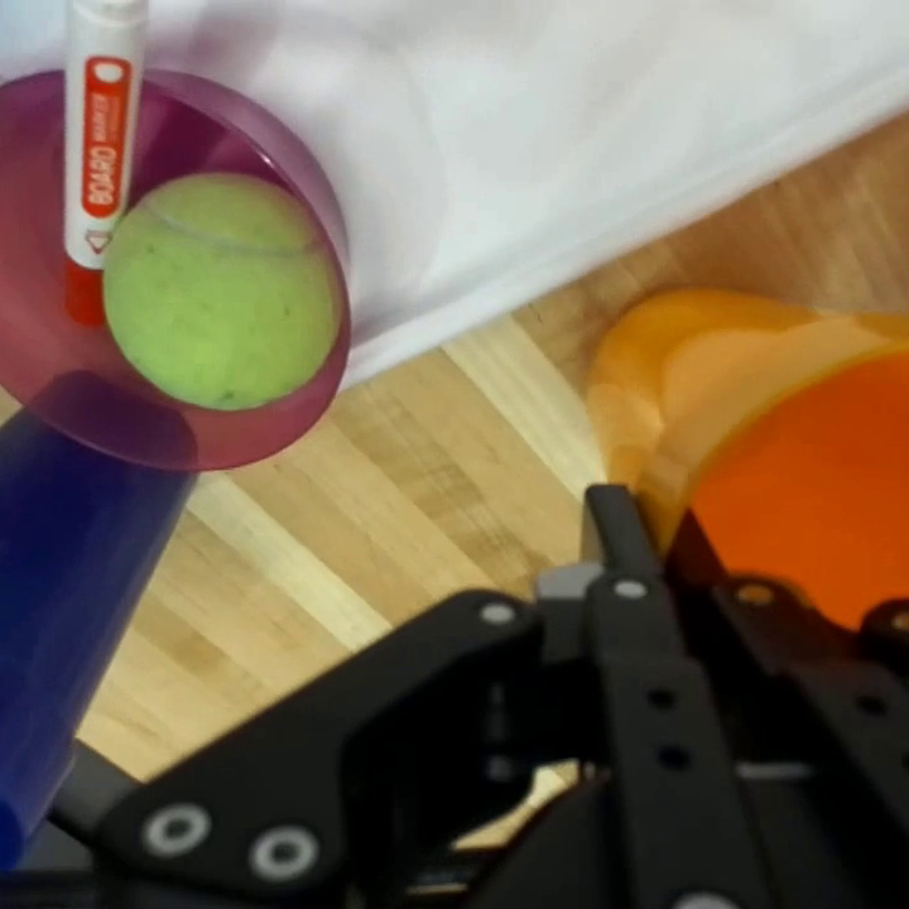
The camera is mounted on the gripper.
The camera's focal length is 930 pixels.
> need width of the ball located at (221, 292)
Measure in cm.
6.0
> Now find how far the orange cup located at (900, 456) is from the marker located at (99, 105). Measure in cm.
19.5
